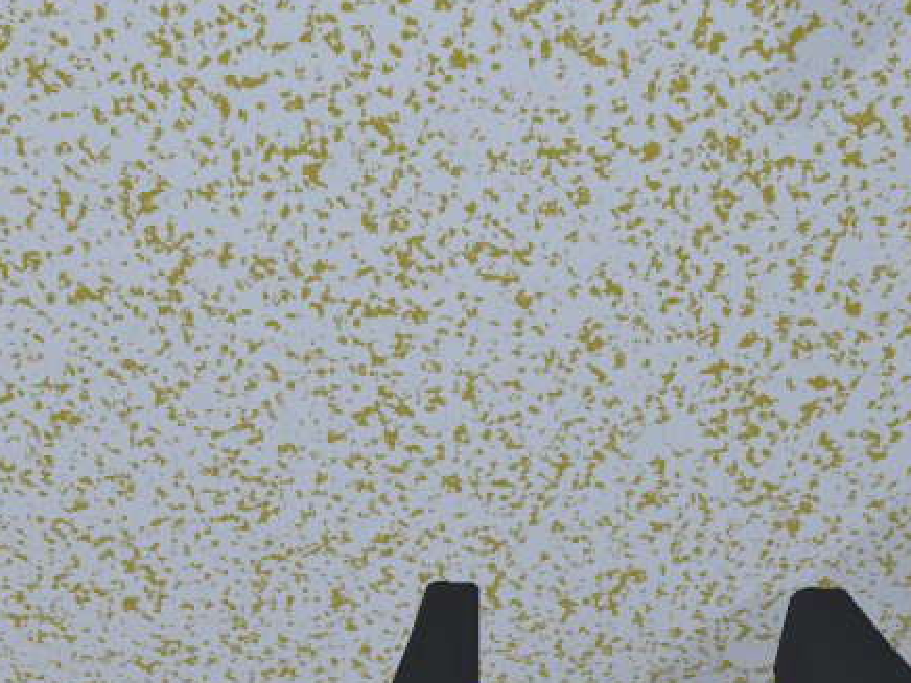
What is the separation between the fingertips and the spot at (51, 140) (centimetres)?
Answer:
10.5 centimetres
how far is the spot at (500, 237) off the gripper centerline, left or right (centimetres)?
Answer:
1.6 centimetres to the left
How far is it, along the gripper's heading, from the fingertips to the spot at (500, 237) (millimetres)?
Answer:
44 millimetres
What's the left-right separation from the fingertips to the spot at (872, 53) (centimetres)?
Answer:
3.4 centimetres to the right
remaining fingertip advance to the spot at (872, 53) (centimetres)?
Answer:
4.5 centimetres
